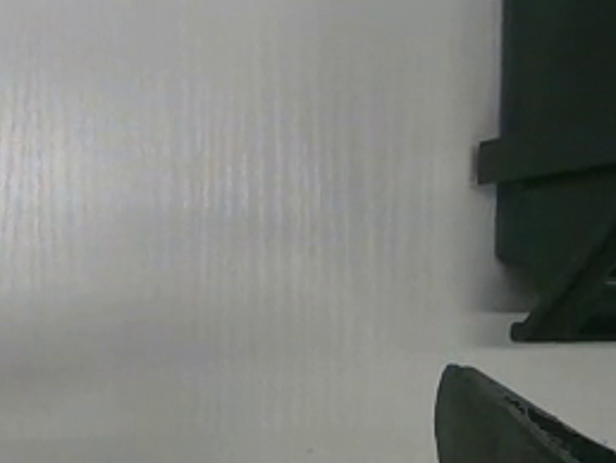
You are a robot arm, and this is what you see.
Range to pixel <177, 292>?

274 millimetres

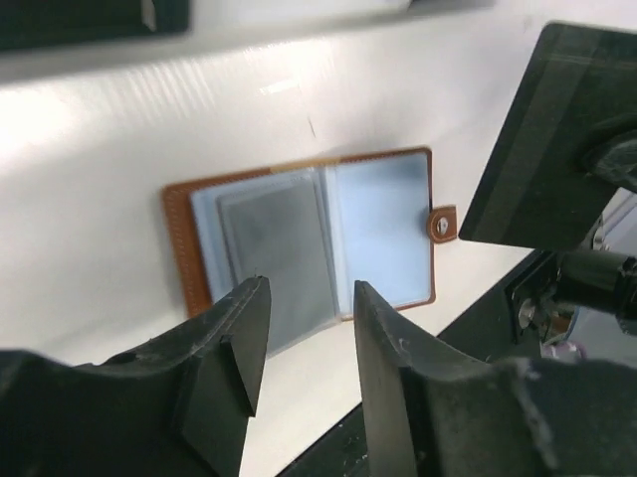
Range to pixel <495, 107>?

311 millimetres

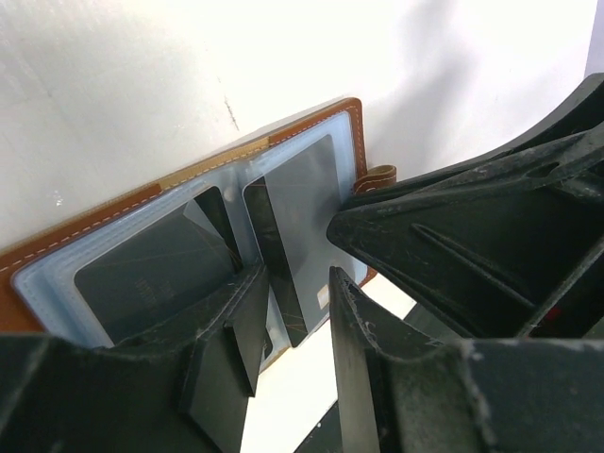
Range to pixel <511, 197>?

127 millimetres

